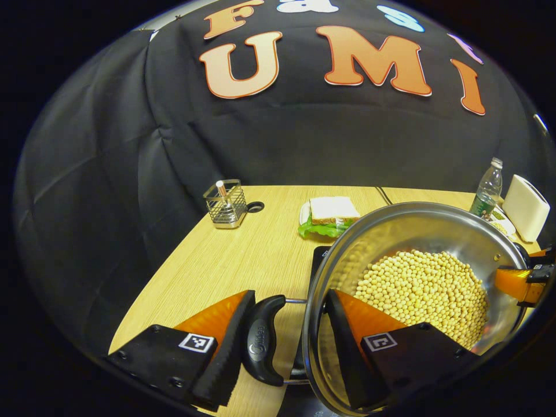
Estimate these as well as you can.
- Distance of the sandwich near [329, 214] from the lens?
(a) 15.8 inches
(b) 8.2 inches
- a
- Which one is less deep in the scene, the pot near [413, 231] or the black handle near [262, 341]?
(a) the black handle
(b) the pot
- a
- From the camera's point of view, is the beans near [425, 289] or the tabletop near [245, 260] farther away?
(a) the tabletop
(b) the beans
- a
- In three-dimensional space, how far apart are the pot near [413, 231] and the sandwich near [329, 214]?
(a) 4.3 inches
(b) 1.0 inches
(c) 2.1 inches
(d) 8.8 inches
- d
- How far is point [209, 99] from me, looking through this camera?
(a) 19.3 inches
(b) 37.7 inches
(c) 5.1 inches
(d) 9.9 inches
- a
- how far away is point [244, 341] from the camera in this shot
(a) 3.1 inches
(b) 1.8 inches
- a
